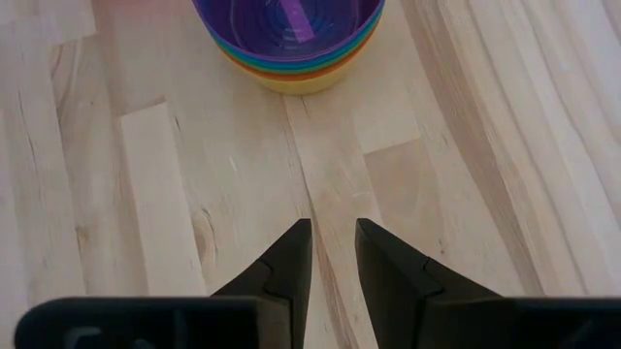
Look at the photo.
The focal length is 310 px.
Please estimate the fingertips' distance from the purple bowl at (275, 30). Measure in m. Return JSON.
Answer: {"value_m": 0.167}
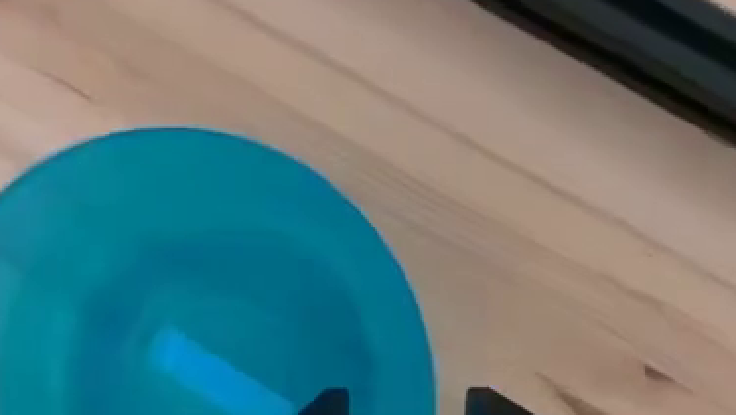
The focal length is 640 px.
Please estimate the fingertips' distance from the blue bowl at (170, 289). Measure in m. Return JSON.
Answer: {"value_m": 0.103}
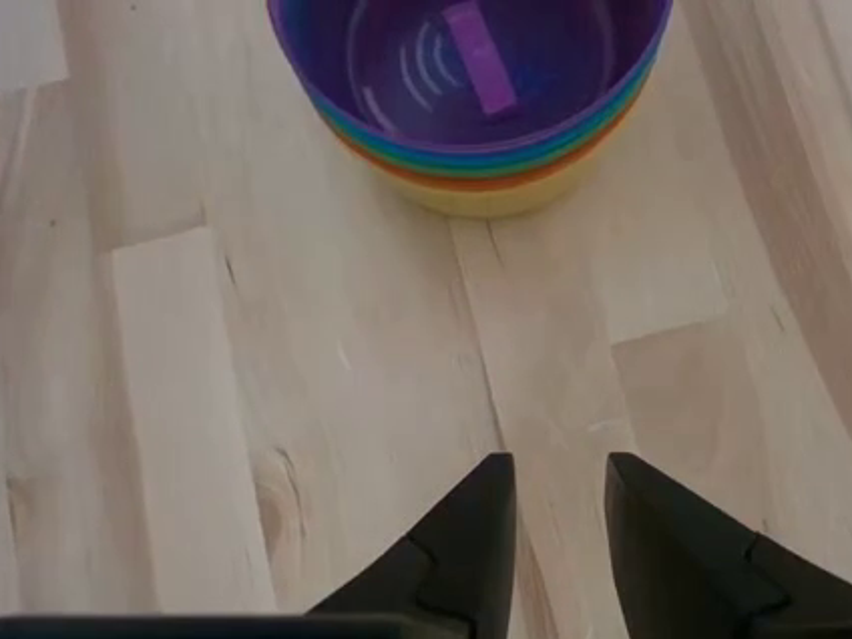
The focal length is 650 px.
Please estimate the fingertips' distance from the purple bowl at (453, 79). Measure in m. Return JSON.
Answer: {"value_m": 0.173}
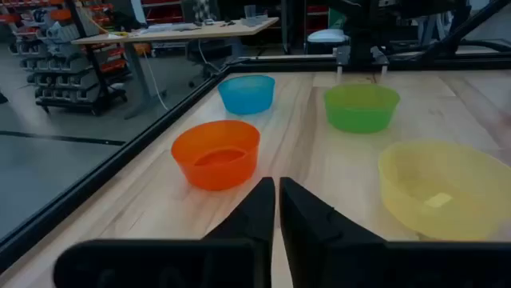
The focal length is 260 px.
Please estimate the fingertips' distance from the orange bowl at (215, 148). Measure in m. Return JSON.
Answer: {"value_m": 0.315}
